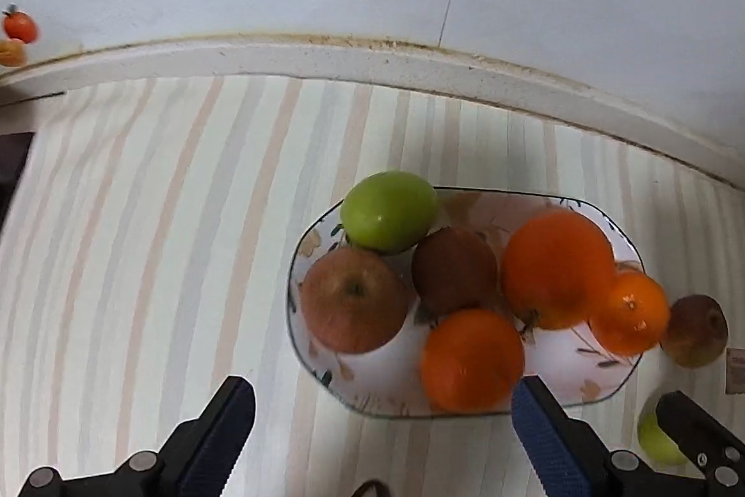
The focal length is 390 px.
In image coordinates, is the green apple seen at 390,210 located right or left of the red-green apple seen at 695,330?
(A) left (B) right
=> (A)
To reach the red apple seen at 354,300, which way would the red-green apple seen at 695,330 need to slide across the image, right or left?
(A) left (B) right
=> (A)
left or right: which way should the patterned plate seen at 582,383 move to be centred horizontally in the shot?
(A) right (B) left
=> (B)
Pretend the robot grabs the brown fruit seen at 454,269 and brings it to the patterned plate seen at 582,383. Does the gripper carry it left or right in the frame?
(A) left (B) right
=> (B)
